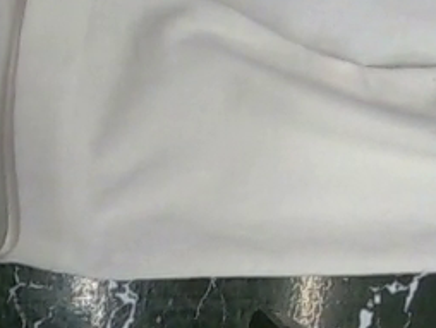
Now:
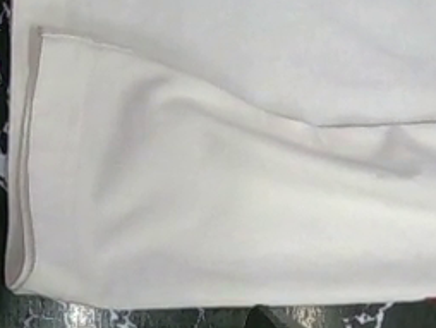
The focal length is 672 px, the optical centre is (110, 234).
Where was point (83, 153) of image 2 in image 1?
[81, 97]
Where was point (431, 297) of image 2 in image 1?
out of view
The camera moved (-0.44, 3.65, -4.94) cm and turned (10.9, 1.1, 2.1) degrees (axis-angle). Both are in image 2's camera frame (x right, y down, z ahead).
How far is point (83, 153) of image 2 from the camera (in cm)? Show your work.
Same point in image 1: (81, 97)
Lens distortion: small
With the camera's turn undone = (81, 97) rotated by (-10.9, -1.1, -2.1) degrees = (66, 228)
Parallax in y = 228 - 153 = 75 px
Pixels from centre = 228 - 234 = -6 px
Depth = (focal length * move down - pixels from centre * move ahead) / parallax = (672 * 3.65 - (-6) * (-4.94)) / 75 = (2452.8 - 29.64) / 75 = 2423.16 / 75 = 32.3 cm
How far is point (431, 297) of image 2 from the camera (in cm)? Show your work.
Same point in image 1: out of view, so can't triangulate
Depth ~ 36.9 cm
